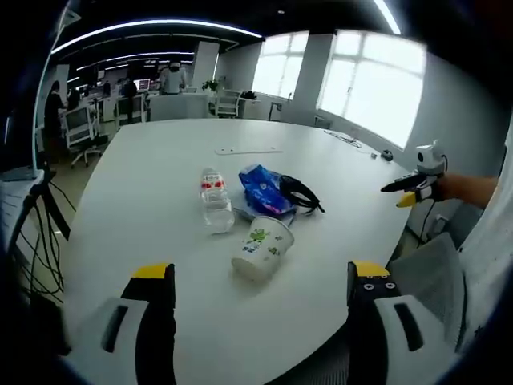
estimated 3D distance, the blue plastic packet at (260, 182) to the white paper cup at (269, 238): 186 mm
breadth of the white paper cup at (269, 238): 56 mm
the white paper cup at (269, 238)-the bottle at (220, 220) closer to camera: the white paper cup
